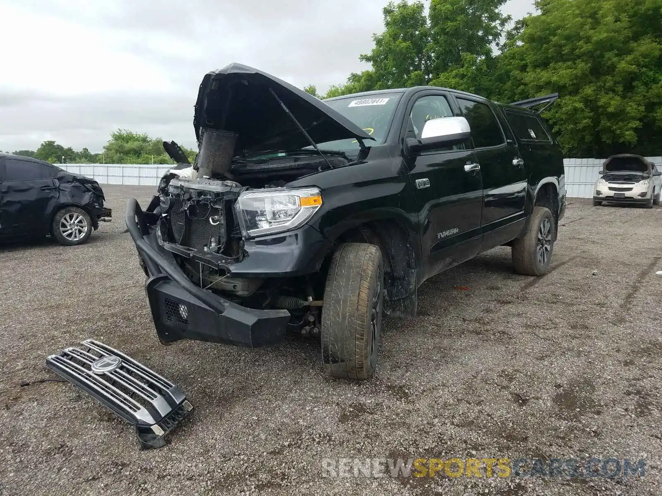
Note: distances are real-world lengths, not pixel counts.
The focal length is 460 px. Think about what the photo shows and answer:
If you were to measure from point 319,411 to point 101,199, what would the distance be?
733cm

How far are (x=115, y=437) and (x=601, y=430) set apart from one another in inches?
97.7

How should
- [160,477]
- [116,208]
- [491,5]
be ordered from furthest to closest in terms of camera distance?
[491,5], [116,208], [160,477]

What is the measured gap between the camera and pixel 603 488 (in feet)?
6.42

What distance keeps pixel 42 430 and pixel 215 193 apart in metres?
1.55

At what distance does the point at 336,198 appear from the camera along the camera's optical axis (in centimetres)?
258

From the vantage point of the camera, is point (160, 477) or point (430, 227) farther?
point (430, 227)

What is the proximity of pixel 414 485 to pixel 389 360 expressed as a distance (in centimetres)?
124

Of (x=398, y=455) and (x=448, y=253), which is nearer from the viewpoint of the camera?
(x=398, y=455)

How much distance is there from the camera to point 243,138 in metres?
3.53

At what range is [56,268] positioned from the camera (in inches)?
246

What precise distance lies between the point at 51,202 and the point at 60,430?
633 cm

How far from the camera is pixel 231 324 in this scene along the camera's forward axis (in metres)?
2.36

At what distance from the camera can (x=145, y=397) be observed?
2.44m

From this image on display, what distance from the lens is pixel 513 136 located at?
4.82m

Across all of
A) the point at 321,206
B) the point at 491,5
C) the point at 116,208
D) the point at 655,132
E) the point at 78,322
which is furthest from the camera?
the point at 491,5

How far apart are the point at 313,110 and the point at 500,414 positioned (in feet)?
6.75

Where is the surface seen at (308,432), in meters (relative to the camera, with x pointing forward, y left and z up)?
(2.39, 0.12, -0.96)

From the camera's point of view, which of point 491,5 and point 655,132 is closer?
point 655,132

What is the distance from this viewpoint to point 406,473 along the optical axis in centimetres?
208

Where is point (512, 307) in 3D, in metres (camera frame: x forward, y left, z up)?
(4.35, -1.71, -0.56)

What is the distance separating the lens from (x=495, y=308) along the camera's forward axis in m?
4.34

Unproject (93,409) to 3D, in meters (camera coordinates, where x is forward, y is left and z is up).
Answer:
(2.63, 1.35, -0.92)
